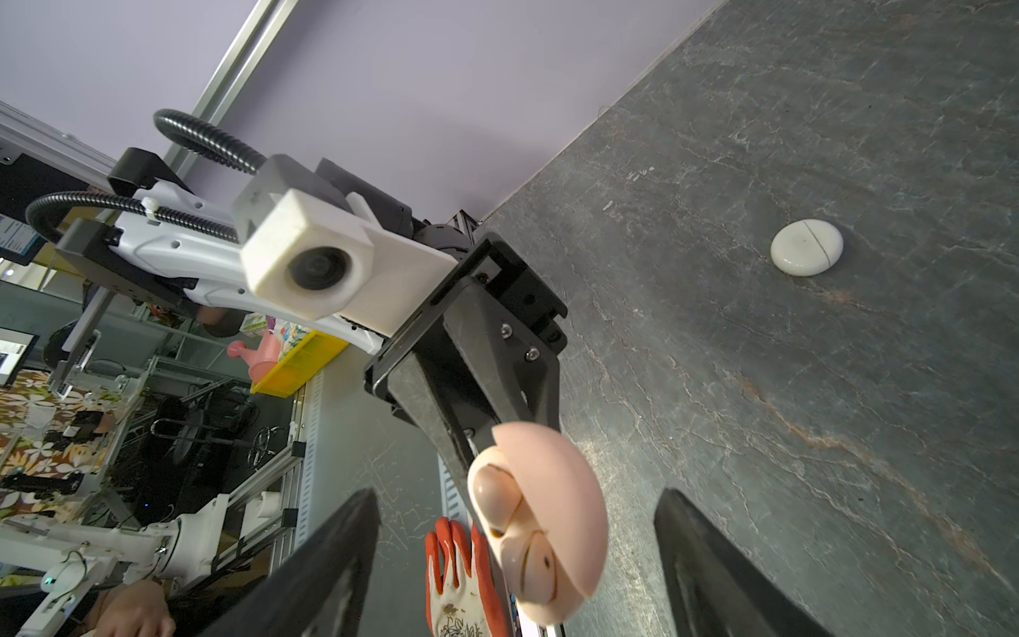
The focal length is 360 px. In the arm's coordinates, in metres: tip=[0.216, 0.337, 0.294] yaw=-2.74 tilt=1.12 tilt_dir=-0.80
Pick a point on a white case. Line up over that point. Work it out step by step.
White case: at (807, 246)
Spot straight below the gripper: (528, 511)
Offset right in the image ≈ 0.127 m
Offset up in the image ≈ 0.194 m
Image right, in the arm's axes = (cos(yaw), sin(yaw)) = (cos(-2.74), sin(-2.74)) = (-0.920, -0.391)
Image up, in the arm's axes = (-sin(yaw), cos(yaw)) = (0.391, -0.920)
Move = offset right × image right + offset up × image up = 0.127 × (-0.920, -0.391) + 0.194 × (0.391, -0.920) = (-0.041, -0.228) m
Goal = tip + move = (0.216, 0.337) + (-0.041, -0.228) = (0.175, 0.109) m
Length of the move = √((-0.041)² + (-0.228)²) = 0.232 m
Lined up already (within 0.02 m)? 0.232 ≥ 0.02, so no
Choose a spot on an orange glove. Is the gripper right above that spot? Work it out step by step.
Orange glove: at (451, 574)
Spot straight below the gripper: (528, 511)
Offset right in the image ≈ -0.274 m
Offset up in the image ≈ -0.042 m
Image right, in the arm's axes = (cos(yaw), sin(yaw)) = (cos(-2.74), sin(-2.74)) = (-0.920, -0.391)
Image up, in the arm's axes = (-sin(yaw), cos(yaw)) = (0.391, -0.920)
Move = offset right × image right + offset up × image up = -0.274 × (-0.920, -0.391) + (-0.042) × (0.391, -0.920) = (0.236, 0.146) m
Goal = tip + move = (0.216, 0.337) + (0.236, 0.146) = (0.452, 0.483) m
Length of the move = √(0.236² + 0.146²) = 0.278 m
Lined up (within 0.02 m)? 0.278 ≥ 0.02, so no
